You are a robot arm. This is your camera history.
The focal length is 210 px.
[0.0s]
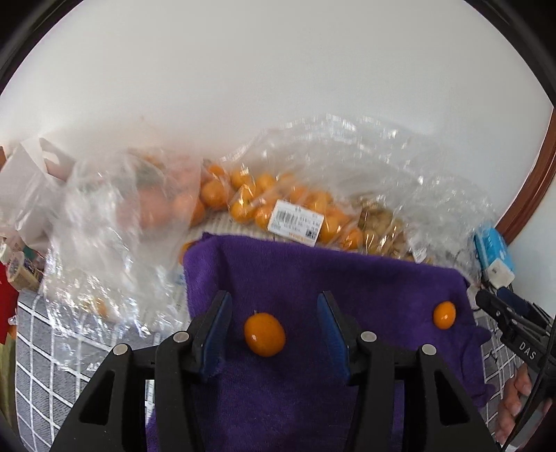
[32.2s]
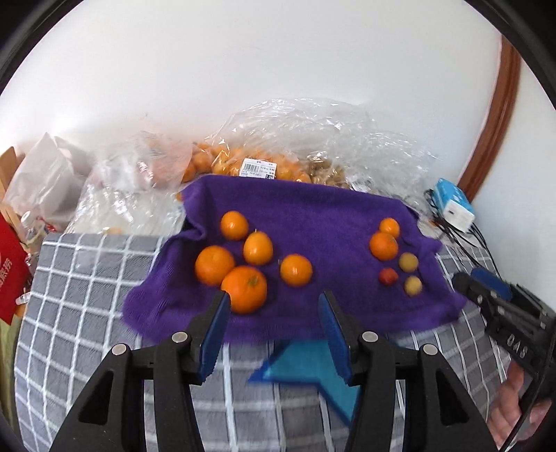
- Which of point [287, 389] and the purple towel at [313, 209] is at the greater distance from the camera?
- the purple towel at [313, 209]
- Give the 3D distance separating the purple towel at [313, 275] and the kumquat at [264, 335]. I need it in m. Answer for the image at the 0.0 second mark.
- 0.081 meters
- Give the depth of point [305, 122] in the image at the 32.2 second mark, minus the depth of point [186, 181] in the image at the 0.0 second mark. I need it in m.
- 0.119 meters
